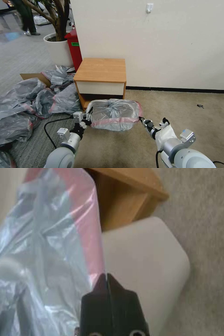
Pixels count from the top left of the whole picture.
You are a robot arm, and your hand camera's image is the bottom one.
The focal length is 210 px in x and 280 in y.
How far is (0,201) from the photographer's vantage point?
0.37 metres

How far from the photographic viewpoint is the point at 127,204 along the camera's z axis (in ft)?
1.94

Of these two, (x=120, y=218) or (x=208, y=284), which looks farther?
(x=120, y=218)

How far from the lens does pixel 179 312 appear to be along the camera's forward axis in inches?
20.63

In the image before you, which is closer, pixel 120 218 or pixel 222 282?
pixel 222 282

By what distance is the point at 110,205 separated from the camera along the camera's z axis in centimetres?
64.3

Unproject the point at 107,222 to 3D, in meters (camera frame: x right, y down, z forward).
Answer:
(-0.014, -0.066, 0.649)

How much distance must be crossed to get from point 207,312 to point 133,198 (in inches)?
10.65

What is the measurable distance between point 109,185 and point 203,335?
38.9 cm

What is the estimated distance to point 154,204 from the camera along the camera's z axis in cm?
59.2

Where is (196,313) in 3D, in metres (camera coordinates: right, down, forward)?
(0.187, 0.103, 0.492)

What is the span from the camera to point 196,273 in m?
0.51

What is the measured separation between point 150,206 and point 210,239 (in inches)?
6.47

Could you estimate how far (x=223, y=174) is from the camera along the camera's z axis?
0.48 meters

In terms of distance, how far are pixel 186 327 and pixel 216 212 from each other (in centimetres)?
20.2

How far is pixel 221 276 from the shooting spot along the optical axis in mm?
463

